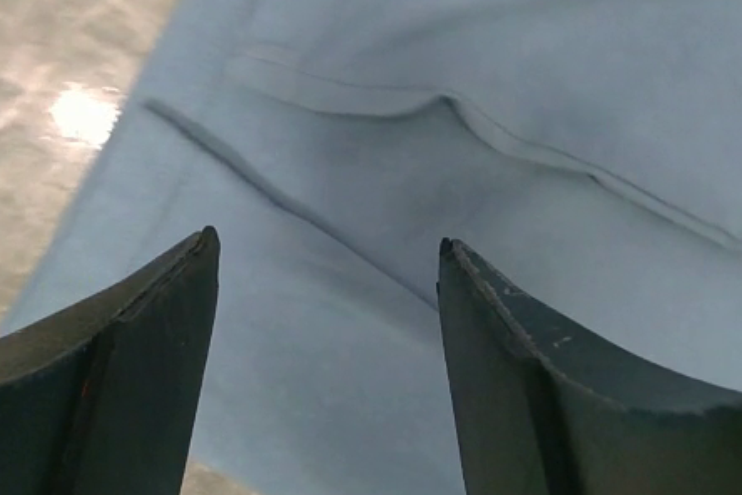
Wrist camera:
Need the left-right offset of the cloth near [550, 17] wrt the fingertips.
Approximately 7 cm to the right.
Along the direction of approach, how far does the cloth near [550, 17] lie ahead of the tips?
9 cm more.
